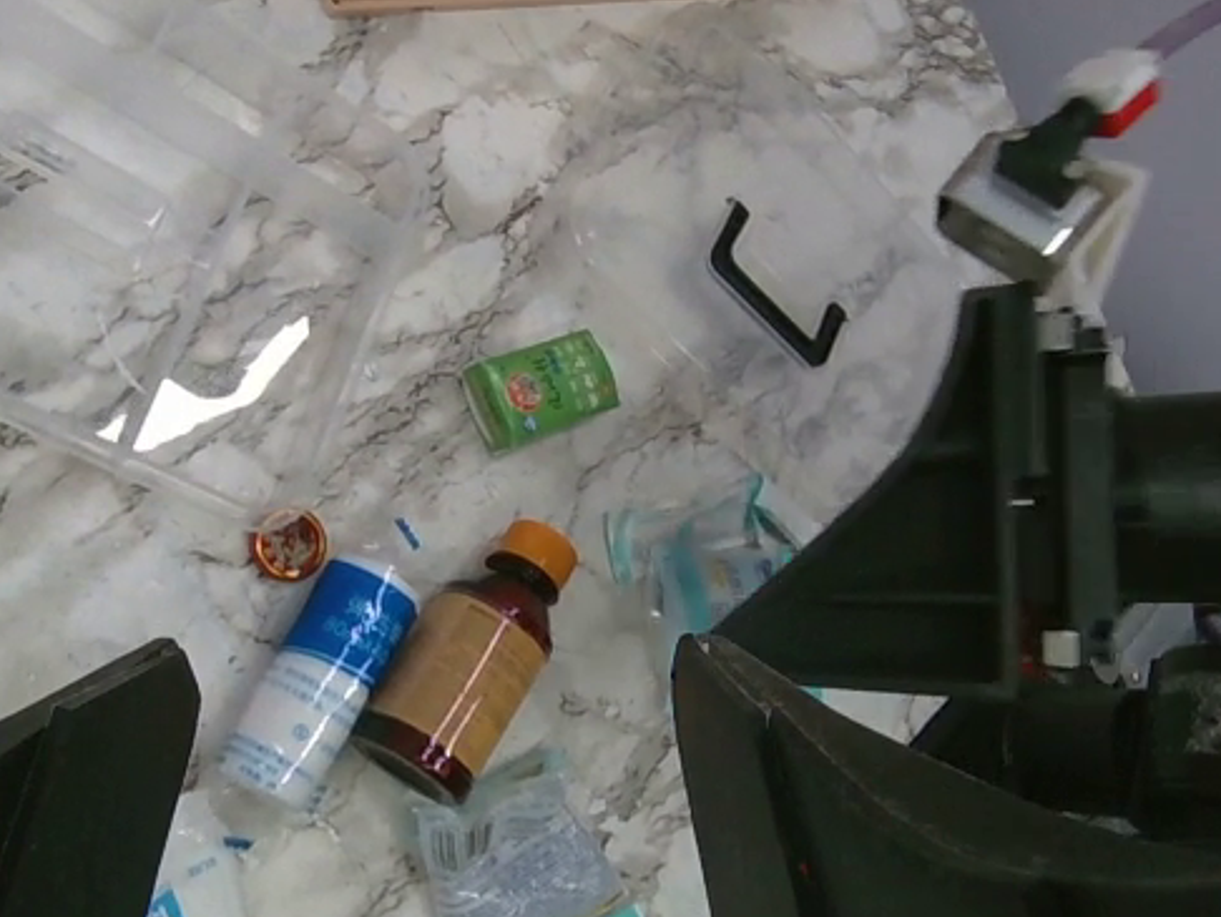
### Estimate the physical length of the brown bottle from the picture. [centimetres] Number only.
10.1

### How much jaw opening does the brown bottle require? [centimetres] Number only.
4.2

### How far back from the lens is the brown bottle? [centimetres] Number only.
32.1

